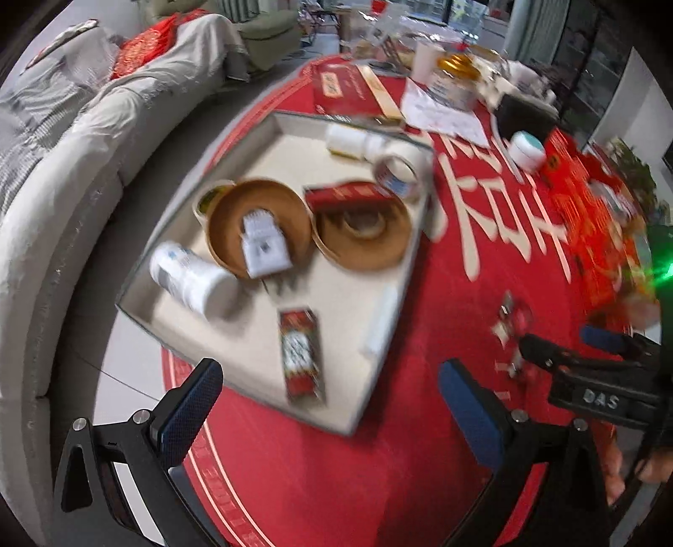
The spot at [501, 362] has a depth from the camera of 179 mm.
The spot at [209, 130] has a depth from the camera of 1004 mm.
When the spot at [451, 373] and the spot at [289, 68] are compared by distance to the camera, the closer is the spot at [451, 373].
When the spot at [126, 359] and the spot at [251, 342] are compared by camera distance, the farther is the spot at [126, 359].
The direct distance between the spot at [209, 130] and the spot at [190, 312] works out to 1234 mm.
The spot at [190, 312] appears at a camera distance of 191 mm.
